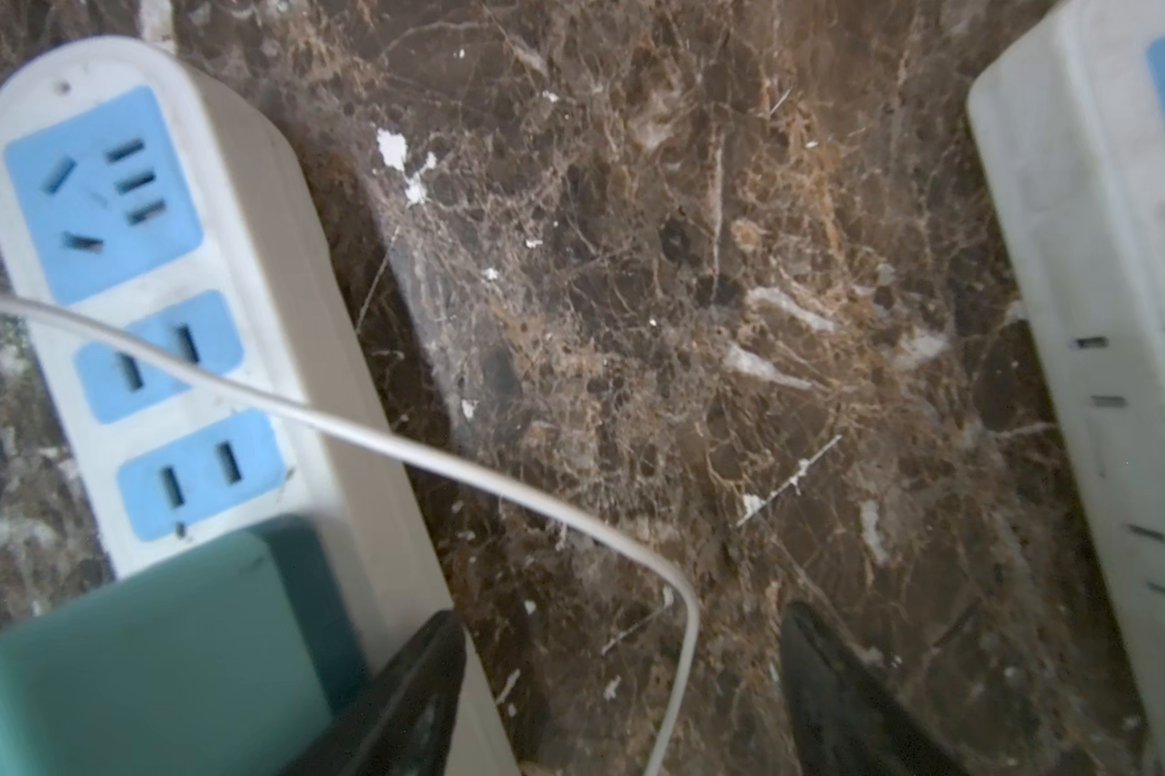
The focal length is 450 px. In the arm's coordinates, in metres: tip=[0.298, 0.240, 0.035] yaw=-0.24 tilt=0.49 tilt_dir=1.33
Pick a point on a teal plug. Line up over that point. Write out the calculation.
Teal plug: at (157, 655)
Spot straight below the gripper: (617, 580)
Offset right in the picture ~ -0.060 m
Offset up in the picture ~ 0.016 m, after correcting for the viewing angle (in raw pixels, the point is below the landing spot)
Picture right, in the arm's axes = (cos(yaw), sin(yaw)) = (cos(-0.24), sin(-0.24)) = (0.971, -0.238)
Picture up, in the arm's axes = (-sin(yaw), cos(yaw)) = (0.238, 0.971)
Move = offset right * picture right + offset up * picture up = -0.060 * (0.971, -0.238) + 0.016 * (0.238, 0.971) = (-0.054, 0.030) m
New position = tip + move = (0.298, 0.240) + (-0.054, 0.030) = (0.244, 0.270) m
Length of the move = sqrt((-0.054)**2 + 0.030**2) = 0.062 m
Lined up to begin with (within 0.02 m)? 0.062 >= 0.02, so no
